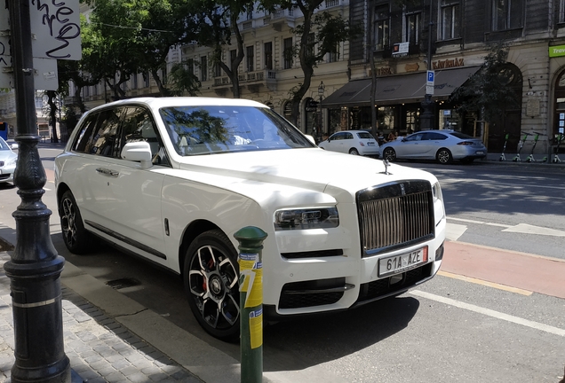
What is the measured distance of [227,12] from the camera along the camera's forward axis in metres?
33.4

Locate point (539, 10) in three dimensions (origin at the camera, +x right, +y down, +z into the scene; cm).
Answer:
(1238, -874, 2528)

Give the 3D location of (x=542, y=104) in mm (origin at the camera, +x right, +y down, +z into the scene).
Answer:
(12651, -4260, 25578)

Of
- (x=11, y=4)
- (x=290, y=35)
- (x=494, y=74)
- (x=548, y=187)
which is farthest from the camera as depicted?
(x=290, y=35)

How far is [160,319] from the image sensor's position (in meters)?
4.32

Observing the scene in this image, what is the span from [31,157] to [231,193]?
1345 mm

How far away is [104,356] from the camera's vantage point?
139 inches

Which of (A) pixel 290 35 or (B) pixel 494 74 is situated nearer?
(B) pixel 494 74

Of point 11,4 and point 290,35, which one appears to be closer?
point 11,4

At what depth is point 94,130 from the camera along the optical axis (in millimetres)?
6449

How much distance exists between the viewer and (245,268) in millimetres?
2670

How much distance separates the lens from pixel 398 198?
395 centimetres

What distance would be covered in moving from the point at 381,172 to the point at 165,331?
82.2 inches

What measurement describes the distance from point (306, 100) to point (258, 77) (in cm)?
454

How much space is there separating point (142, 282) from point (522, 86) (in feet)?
84.2

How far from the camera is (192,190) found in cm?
416

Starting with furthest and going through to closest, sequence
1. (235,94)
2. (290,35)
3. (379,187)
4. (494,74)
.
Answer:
(290,35), (235,94), (494,74), (379,187)

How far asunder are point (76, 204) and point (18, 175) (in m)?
3.73

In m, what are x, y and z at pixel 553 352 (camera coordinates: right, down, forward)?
(1.96, 1.17, 3.80)

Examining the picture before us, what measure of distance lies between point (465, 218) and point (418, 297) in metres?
4.30

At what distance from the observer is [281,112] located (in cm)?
3897

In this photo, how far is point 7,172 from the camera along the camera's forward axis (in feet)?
46.5

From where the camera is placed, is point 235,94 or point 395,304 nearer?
point 395,304
